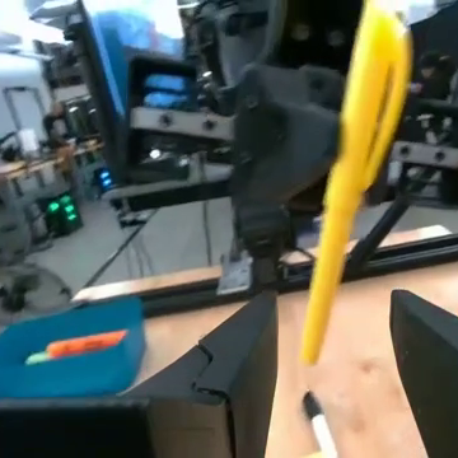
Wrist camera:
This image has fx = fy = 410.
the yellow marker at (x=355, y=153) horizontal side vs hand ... Right
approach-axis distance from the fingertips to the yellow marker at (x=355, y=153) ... 0.04 m
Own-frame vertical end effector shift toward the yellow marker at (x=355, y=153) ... Up
